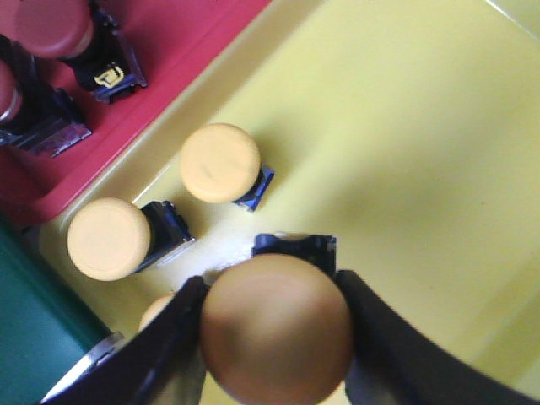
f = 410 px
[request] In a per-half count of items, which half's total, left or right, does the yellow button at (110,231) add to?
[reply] Left
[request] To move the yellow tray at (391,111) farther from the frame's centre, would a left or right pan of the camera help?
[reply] Left
